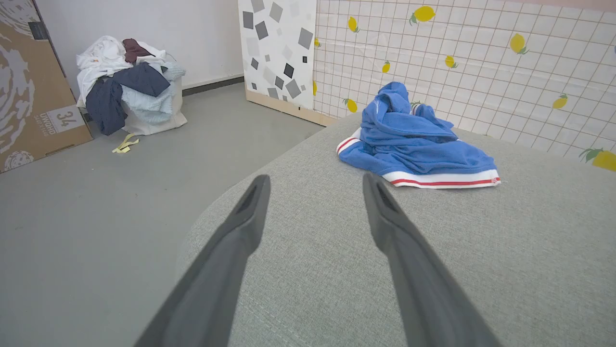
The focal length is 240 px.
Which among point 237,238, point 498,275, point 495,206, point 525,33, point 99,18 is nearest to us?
point 237,238

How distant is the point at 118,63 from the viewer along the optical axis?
0.989 meters

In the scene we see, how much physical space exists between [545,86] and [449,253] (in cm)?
83.3

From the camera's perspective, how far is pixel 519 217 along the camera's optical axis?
25.5 cm

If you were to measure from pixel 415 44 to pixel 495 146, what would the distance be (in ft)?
2.007

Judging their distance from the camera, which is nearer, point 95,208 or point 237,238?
point 237,238

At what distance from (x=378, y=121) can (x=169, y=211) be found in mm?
743

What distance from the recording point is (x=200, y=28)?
1492 mm

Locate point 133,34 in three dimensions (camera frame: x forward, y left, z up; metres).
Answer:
(1.233, 0.951, 0.708)

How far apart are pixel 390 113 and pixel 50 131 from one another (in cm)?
145.3

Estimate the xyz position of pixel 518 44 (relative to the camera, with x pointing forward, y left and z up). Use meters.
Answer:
(0.689, -0.652, 0.371)

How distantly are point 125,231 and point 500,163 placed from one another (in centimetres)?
93.4

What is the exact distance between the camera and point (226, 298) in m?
0.063

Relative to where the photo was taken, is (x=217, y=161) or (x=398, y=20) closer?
(x=398, y=20)

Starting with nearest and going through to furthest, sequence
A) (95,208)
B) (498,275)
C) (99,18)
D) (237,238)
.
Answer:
(237,238), (498,275), (95,208), (99,18)

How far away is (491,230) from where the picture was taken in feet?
0.793

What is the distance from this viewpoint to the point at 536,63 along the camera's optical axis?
26.90 inches

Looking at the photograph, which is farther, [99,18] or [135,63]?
[99,18]

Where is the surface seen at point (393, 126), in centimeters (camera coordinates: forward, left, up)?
(31.2, -11.6, 5.1)

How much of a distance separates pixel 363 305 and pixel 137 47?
133.4cm

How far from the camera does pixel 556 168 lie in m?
0.345

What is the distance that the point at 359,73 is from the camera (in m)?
1.030

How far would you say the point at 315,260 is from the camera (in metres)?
0.223
